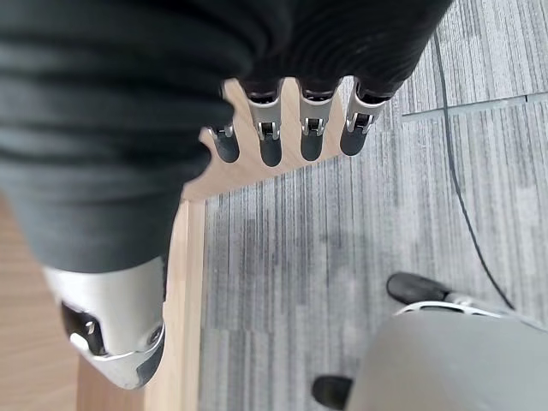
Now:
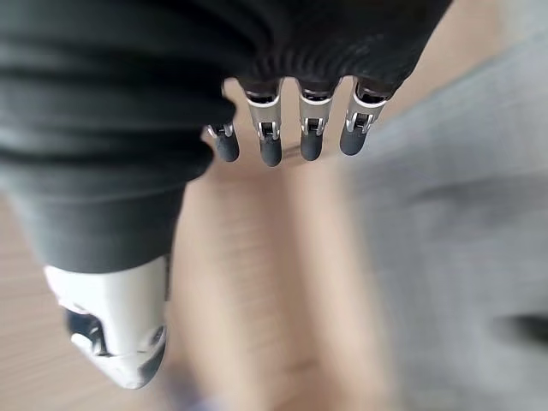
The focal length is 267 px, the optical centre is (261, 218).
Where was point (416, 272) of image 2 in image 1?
[276, 325]
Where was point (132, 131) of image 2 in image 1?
on the gripper
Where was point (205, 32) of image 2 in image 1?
on the gripper
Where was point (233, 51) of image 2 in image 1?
on the gripper
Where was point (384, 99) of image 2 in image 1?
on the gripper
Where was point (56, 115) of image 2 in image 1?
on the gripper
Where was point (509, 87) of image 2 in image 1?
[356, 177]
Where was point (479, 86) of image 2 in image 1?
[336, 171]
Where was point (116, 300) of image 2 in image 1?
on the gripper
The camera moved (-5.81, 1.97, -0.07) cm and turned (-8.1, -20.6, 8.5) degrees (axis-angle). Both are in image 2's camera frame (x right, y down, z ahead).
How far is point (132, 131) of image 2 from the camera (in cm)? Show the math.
In image 1: it moves with the camera, so can't triangulate
Estimated depth ≈ 5.1 cm
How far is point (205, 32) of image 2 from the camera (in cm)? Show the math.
In image 1: it moves with the camera, so can't triangulate
Estimated depth ≈ 5.0 cm
